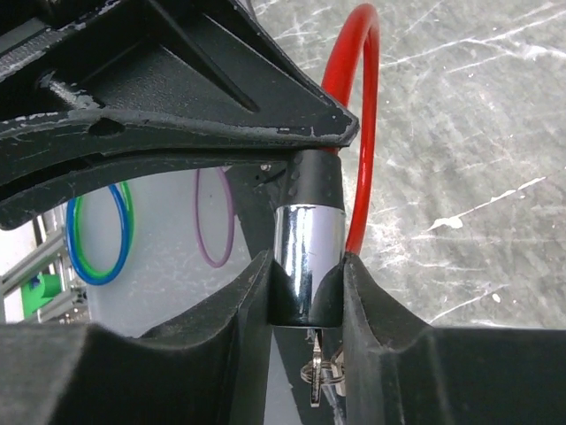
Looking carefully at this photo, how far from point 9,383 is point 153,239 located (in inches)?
24.71

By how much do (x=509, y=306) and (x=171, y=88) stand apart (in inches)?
13.41

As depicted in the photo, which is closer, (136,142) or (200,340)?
(200,340)

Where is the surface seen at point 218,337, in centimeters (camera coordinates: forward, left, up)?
(6.8, 1.1, -2.2)

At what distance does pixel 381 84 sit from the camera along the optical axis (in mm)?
428

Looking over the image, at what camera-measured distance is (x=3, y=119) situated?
11.1cm

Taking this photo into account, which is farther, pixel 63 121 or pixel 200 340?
pixel 63 121

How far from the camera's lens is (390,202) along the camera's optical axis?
0.409 metres

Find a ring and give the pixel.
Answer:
(325, 366)

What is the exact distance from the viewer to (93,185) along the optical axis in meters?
0.141

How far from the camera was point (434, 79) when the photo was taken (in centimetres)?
39.1

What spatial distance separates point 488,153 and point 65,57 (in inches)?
13.96

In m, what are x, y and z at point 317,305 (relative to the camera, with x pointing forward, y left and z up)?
(0.121, -0.011, -0.029)

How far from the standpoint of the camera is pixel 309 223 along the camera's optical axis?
0.423 ft

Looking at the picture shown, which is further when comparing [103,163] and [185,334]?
[103,163]

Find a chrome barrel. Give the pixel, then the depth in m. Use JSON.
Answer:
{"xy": [307, 257], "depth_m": 0.126}

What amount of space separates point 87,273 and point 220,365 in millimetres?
736

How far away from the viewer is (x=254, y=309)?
0.091m

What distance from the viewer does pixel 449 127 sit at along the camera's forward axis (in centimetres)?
37.7
